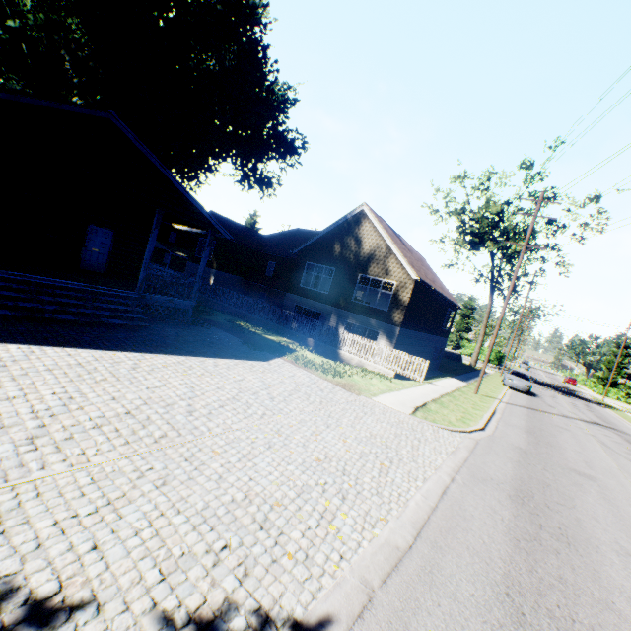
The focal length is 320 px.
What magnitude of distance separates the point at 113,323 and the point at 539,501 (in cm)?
1346

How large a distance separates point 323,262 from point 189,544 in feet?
73.5

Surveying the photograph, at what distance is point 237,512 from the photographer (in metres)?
4.07

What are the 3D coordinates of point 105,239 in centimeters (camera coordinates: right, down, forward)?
(-1041, -380, 1567)

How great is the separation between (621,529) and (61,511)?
1037 cm

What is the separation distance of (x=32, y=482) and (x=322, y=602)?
3.56 metres

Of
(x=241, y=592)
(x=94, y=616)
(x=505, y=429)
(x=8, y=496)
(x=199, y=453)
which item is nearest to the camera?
(x=94, y=616)

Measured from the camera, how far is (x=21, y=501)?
340cm

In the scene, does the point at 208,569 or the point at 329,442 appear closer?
the point at 208,569

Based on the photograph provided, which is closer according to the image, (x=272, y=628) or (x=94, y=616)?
(x=94, y=616)

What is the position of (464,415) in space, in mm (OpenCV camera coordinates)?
(5944, 3982, 12555)

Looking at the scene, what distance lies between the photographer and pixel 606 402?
42938 mm

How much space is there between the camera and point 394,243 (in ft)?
71.3

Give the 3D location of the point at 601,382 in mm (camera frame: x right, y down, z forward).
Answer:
(55263, 12841, 60875)

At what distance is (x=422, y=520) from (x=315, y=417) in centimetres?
352

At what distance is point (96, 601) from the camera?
264 cm

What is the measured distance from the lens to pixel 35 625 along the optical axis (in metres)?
2.38

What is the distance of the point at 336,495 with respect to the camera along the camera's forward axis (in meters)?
5.04

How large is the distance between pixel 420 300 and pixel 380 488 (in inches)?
734

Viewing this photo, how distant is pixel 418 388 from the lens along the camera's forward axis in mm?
15102

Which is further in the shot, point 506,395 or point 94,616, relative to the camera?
point 506,395

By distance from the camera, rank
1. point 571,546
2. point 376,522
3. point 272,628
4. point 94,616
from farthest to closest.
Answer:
point 571,546, point 376,522, point 272,628, point 94,616

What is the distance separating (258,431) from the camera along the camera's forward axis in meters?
6.50
